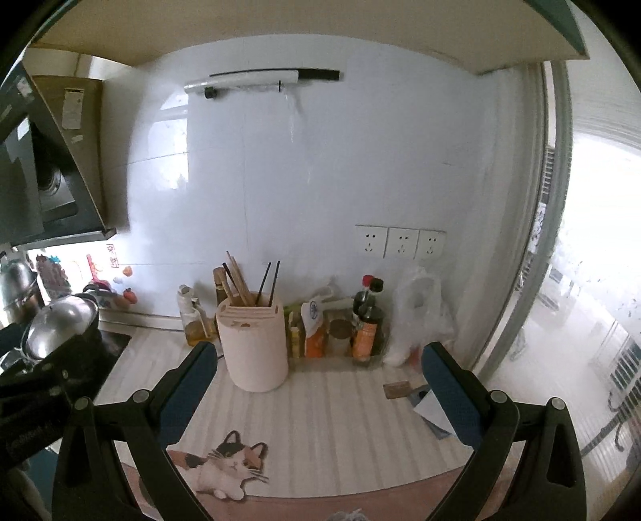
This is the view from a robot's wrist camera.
In the real scene, the spot at 235,134 and the spot at 439,294 are separated by 24.3 inches, point to point.
In the real scene, the spot at 446,165 and the spot at 230,179 are separated by 21.2 inches, point to point.
In the real scene, the spot at 251,241 and the spot at 445,427 are separated by 25.9 inches, point to point.
The camera is separated from the spot at 445,427 by 17.4 inches.
Comparing the spot at 439,294 with the spot at 235,134, the object at greater depth is the spot at 439,294.
The spot at 383,274 has a depth from the camera of 26.5 inches.
In this image, the depth of the spot at 446,165 is roughly 21.5 inches.
